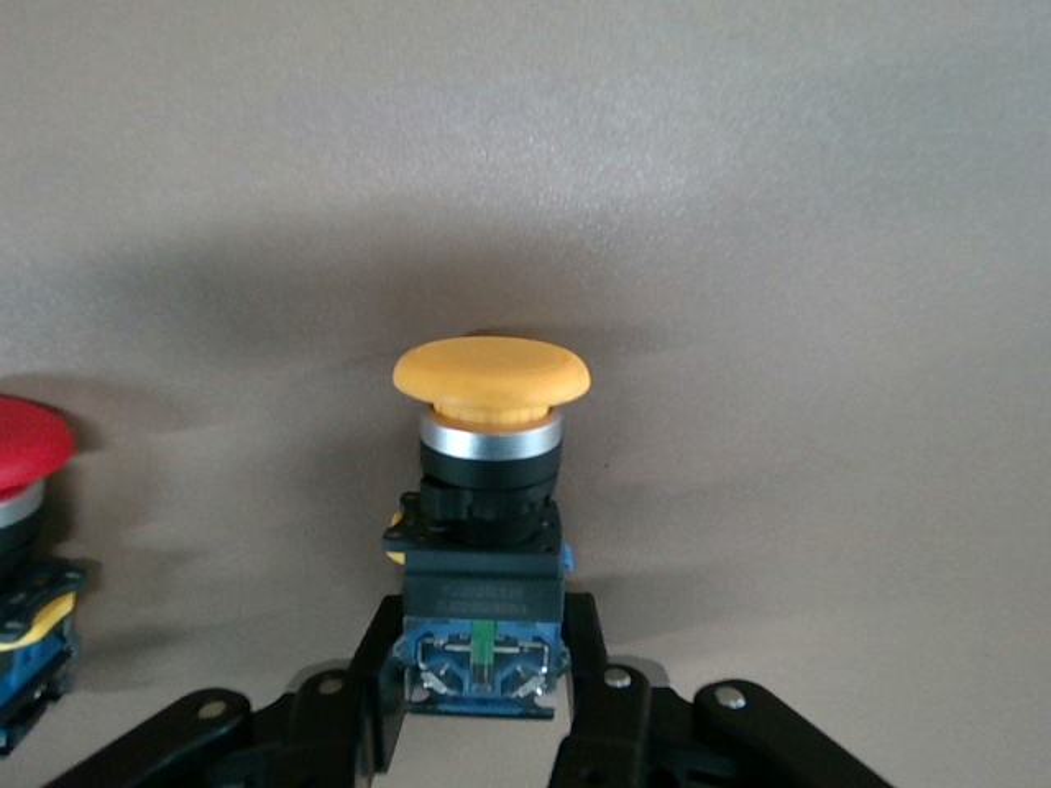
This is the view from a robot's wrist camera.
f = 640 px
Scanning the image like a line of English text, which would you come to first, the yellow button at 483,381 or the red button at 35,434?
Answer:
the red button
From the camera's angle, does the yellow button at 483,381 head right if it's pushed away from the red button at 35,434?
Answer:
yes
